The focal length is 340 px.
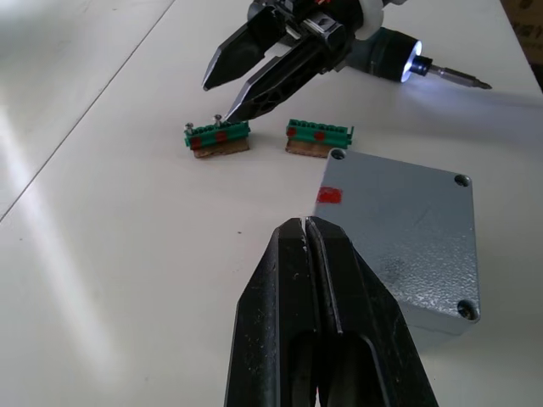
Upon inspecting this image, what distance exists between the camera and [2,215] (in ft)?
0.76

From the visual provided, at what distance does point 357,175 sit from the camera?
0.566 feet

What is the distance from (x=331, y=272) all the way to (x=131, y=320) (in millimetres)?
158

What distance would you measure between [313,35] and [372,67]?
0.12 metres

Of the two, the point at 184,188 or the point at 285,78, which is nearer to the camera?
the point at 285,78

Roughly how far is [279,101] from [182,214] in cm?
10.2

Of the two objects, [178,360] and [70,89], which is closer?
[178,360]

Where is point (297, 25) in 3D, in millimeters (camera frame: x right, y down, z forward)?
(16, -116, 215)

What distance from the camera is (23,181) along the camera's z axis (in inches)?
9.88

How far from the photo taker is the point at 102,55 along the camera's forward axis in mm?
350

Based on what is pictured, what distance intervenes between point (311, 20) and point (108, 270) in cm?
19.9

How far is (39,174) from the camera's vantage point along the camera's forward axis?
0.26 m

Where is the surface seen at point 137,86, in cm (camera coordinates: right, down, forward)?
(-12.9, -11.2, 31.7)

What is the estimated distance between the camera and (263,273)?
0.233 feet

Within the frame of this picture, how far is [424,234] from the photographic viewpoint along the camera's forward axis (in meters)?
0.15

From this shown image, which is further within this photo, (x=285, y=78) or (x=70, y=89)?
(x=70, y=89)

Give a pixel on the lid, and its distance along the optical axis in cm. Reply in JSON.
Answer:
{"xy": [406, 225], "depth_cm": 15.4}

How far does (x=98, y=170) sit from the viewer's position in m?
0.26
